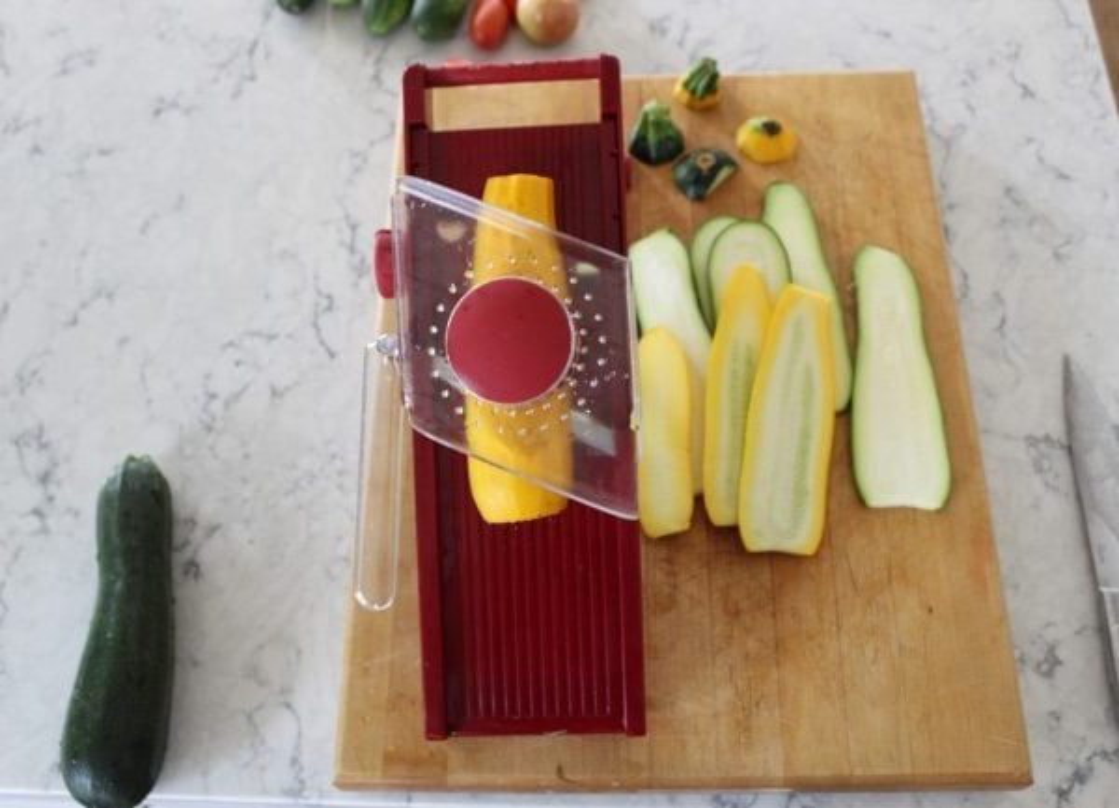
If I'm looking through this camera, how far away is the wooden cutting board? 0.922 m.
Compute the norm of the vector from the zucchini slice located at (789,430) to the sliced yellow squash located at (517,424). 0.202 m.
Of the two, the surface at (435,353) and the zucchini slice located at (789,430), which one is farther back? The zucchini slice located at (789,430).
Estimate the true distance between the wooden cutting board located at (773,622) and the surface at (827,180). 0.291 m.
Let me know the depth of the surface at (562,191). 0.878 m.
Estimate the real-world distance between the red mandoline slicer located at (577,560) and the surface at (562,191). 0.200 m.
please estimate depth for the sliced yellow squash located at (517,424) 0.808 m.
ok so the red mandoline slicer and the surface at (827,180), which one is further away from the camera in this shot The surface at (827,180).
